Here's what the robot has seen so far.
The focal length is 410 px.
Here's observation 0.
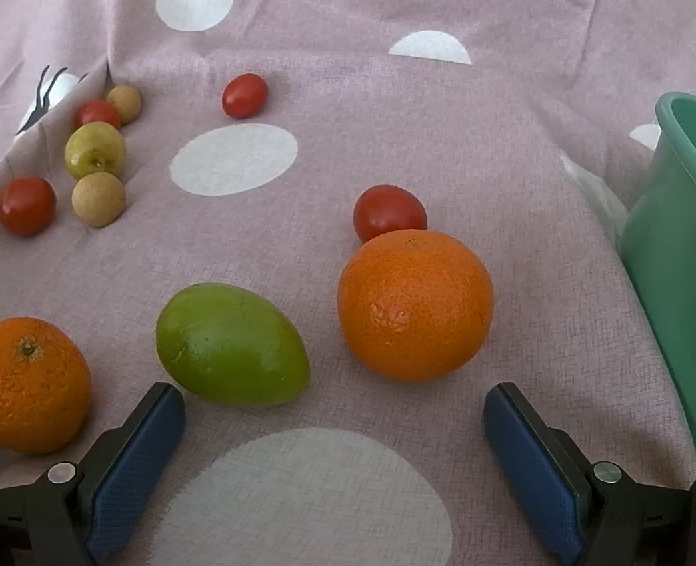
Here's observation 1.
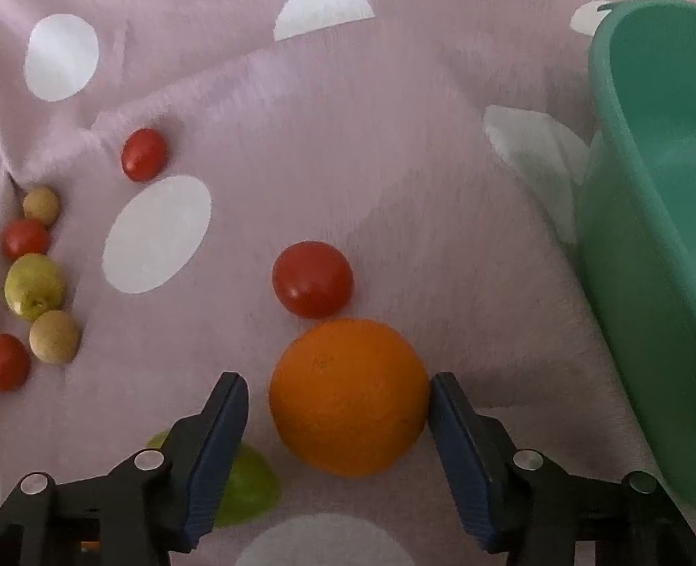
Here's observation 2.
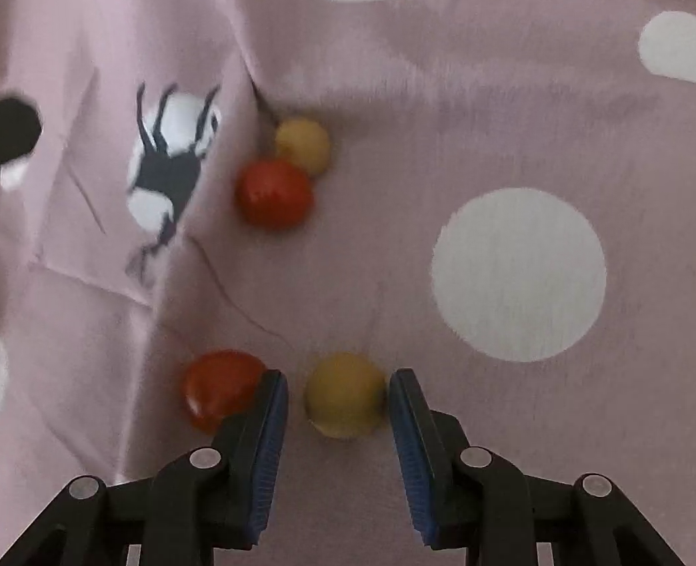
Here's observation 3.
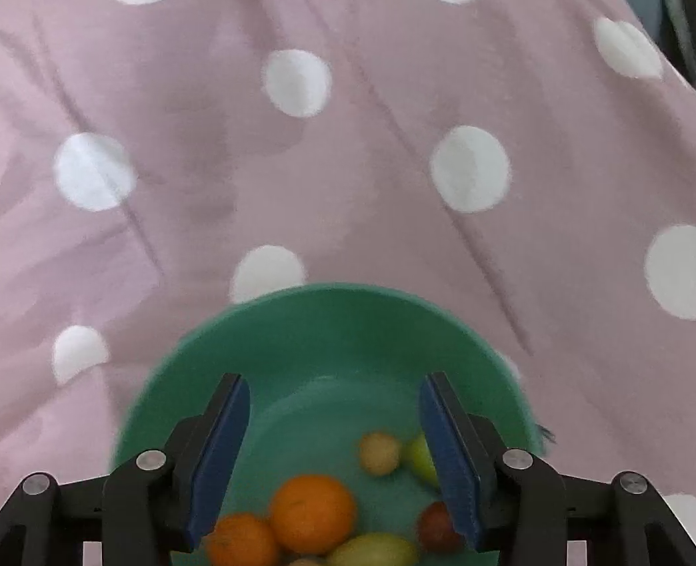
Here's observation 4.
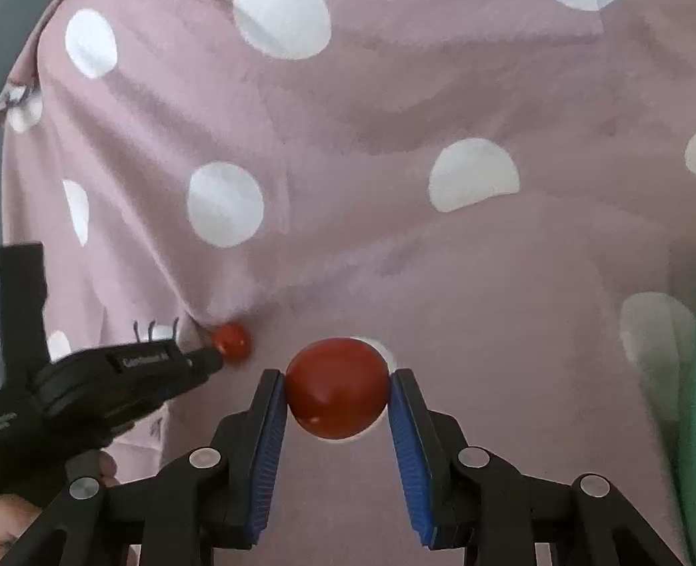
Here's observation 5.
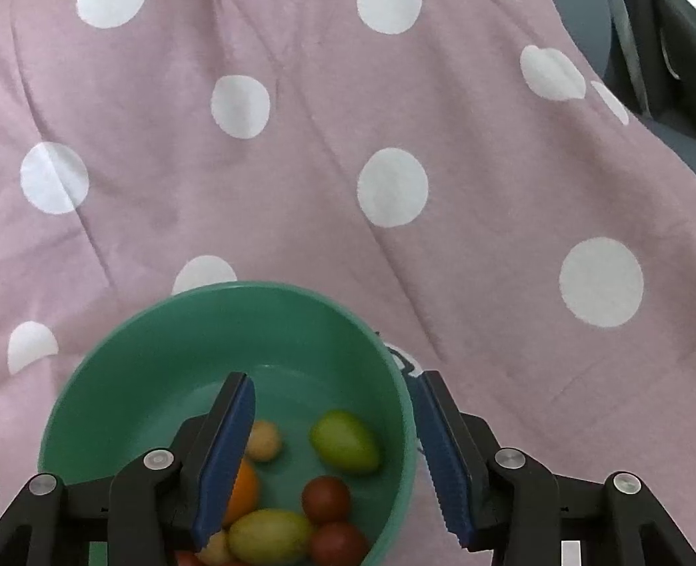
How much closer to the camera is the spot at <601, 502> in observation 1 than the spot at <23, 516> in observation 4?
4.0 centimeters
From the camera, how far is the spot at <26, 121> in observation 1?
approx. 20.9 centimeters
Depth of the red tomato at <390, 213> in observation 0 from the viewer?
approx. 14.7 centimeters
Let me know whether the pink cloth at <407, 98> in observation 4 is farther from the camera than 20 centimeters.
yep
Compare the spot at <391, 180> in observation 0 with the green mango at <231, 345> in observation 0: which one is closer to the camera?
the green mango at <231, 345> in observation 0
